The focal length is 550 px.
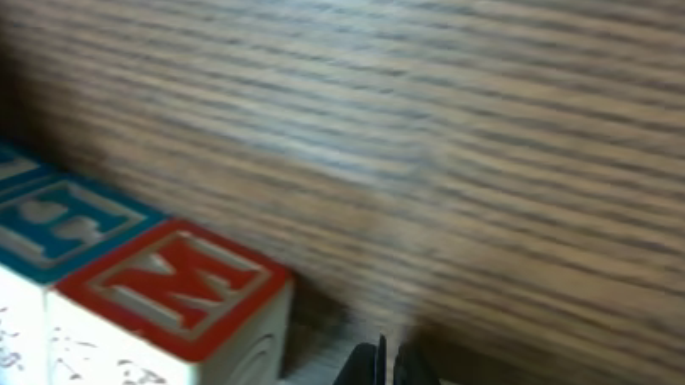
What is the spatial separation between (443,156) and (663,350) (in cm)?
4.4

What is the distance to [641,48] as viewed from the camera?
0.067 m

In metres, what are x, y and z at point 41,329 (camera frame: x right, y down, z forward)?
(-0.050, 0.023, 0.098)

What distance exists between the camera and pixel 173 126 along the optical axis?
108 millimetres

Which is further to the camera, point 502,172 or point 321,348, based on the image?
point 321,348

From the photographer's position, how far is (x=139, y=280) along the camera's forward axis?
9.9 cm

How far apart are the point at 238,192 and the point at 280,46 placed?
30 mm

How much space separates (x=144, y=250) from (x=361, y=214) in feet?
0.137

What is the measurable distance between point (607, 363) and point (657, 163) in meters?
0.034

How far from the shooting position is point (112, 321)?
90mm

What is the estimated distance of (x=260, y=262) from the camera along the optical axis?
108mm

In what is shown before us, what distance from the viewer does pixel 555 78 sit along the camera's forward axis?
0.074 metres

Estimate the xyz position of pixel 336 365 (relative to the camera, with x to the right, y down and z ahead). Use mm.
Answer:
(-1, 34, 111)

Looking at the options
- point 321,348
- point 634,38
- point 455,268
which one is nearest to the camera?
point 634,38

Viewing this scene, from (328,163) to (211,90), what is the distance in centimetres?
2.6

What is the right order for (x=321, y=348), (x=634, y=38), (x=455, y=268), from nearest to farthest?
(x=634, y=38) → (x=455, y=268) → (x=321, y=348)

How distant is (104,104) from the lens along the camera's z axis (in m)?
0.115

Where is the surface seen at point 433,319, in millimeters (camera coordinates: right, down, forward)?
(16, 22, 97)

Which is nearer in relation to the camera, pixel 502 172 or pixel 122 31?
pixel 502 172

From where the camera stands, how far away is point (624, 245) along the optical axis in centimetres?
7.7

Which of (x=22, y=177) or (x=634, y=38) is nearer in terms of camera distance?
(x=634, y=38)

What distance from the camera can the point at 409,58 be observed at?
0.082m

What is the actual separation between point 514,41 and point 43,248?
8.8 centimetres
